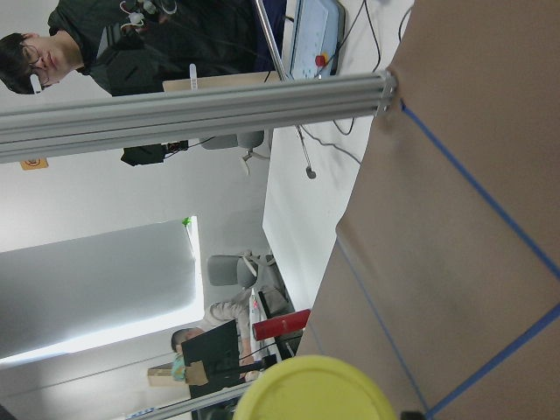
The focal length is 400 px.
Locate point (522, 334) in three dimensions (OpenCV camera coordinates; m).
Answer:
(0.297, 0.155, 0.496)

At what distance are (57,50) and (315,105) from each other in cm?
119.4

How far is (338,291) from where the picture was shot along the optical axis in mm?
999

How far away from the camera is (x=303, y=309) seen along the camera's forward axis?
63.18 inches

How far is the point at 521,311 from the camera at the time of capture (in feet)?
1.612

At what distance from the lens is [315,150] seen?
1227mm

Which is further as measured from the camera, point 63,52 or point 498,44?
point 63,52

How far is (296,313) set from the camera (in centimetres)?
151.3

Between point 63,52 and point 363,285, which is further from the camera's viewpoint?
point 63,52

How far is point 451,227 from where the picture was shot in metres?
0.582

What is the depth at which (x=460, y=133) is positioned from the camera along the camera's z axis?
53.1 centimetres

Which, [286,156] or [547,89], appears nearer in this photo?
[547,89]

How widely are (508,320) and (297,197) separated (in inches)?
38.81

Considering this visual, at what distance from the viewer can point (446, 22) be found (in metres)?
0.518

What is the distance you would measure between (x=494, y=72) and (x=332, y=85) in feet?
0.696

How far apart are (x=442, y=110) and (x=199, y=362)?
206.6 centimetres

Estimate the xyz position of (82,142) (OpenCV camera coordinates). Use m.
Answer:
(-0.248, -0.083, 0.505)

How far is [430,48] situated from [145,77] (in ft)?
2.775

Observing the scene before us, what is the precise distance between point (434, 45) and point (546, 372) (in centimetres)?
43.2

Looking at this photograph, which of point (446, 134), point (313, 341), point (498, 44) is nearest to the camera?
point (498, 44)

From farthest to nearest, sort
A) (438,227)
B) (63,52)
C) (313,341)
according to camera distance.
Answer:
(63,52)
(313,341)
(438,227)

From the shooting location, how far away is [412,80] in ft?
1.967

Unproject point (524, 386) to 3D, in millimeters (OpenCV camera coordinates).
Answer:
(306, 223, 506)
